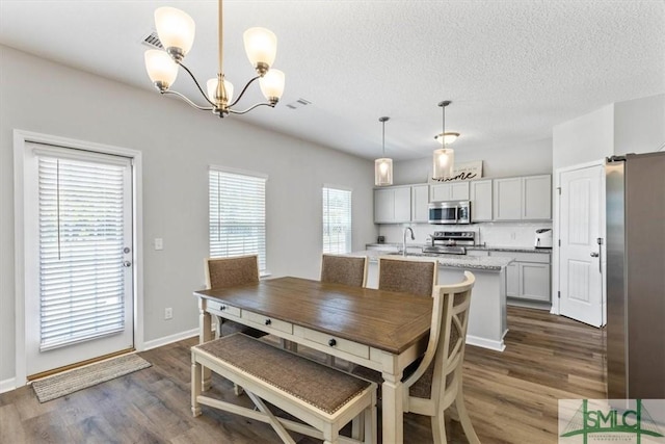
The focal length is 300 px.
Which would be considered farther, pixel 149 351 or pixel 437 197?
pixel 437 197

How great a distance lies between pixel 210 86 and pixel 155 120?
5.45 ft

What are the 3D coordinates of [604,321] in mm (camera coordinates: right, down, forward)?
(3324, 1220, 3668)

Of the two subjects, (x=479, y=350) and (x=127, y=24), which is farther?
(x=479, y=350)

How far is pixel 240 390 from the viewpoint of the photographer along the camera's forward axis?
228 cm

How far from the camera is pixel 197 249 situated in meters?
3.58

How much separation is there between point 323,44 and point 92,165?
2395mm

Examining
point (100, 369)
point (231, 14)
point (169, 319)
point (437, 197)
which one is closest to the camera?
point (231, 14)

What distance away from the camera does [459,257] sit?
370cm

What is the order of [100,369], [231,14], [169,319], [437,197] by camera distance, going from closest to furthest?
[231,14]
[100,369]
[169,319]
[437,197]

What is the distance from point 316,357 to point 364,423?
135 centimetres

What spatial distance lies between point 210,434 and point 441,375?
4.85 feet

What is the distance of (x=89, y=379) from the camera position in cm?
253

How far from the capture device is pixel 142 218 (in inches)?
122

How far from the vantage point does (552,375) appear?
2549mm

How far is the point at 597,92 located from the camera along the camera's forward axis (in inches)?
126

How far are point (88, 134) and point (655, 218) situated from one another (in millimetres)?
4410

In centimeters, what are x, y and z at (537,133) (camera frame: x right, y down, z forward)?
(318, -137, 465)

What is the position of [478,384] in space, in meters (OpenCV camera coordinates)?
(1.18, 1.31, 2.43)

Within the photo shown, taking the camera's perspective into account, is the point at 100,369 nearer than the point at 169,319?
Yes

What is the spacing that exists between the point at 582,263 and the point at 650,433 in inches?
101

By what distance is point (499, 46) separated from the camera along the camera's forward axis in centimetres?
237

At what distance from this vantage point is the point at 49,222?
258 centimetres
